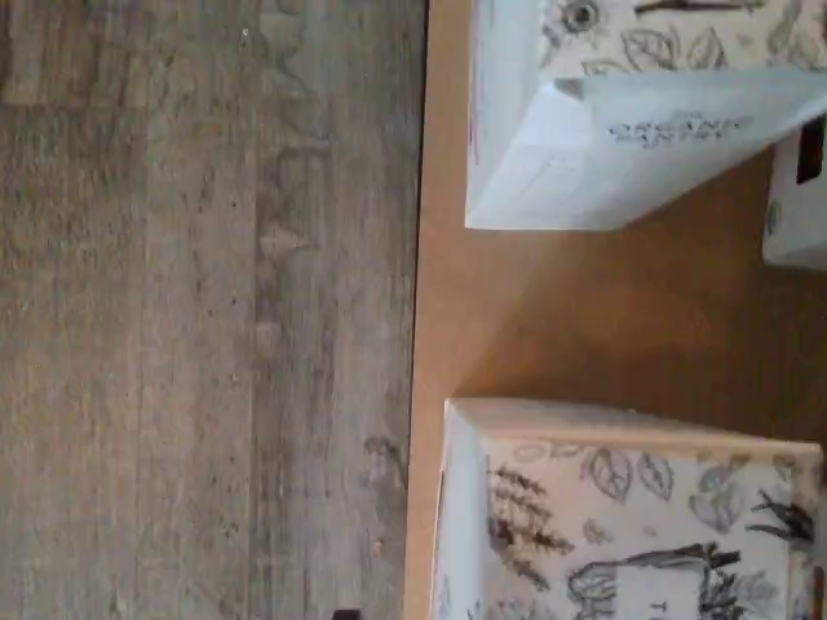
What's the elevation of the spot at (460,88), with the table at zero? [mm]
~0 mm

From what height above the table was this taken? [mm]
~329 mm

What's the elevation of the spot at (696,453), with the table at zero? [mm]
~188 mm

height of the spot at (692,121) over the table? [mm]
~168 mm

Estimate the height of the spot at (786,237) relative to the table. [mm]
~24 mm

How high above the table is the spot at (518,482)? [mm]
~186 mm

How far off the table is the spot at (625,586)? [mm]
~189 mm

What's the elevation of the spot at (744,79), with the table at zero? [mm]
~184 mm

